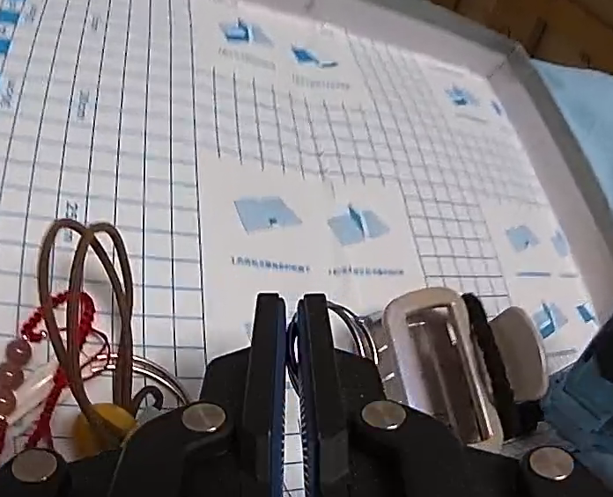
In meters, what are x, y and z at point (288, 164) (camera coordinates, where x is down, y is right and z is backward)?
(-0.035, -0.007, -0.222)

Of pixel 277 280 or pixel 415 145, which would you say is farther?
pixel 415 145

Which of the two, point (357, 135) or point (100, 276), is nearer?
point (100, 276)

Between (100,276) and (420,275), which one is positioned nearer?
(100,276)

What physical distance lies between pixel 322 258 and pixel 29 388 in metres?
0.116

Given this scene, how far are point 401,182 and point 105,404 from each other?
0.545ft

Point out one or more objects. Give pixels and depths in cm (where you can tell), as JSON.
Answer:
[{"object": "silver clip", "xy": [442, 370], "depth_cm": 17.2}, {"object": "brown cord", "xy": [73, 294]}, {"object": "red beaded cord", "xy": [50, 353]}, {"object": "key ring", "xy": [156, 370]}]

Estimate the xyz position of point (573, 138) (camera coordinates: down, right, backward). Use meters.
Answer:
(-0.064, 0.167, -0.304)

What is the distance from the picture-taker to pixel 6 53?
0.589 feet

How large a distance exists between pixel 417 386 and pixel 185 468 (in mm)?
106

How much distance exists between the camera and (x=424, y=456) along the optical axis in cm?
7.3

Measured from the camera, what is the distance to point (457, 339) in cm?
18.0

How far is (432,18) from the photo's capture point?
31.2 cm

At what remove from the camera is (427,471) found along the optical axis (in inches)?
2.75

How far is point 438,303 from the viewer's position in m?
0.181

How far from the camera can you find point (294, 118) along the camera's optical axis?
23.8 cm

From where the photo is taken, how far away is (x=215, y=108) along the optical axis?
0.714 feet

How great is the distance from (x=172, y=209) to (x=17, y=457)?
0.124 metres
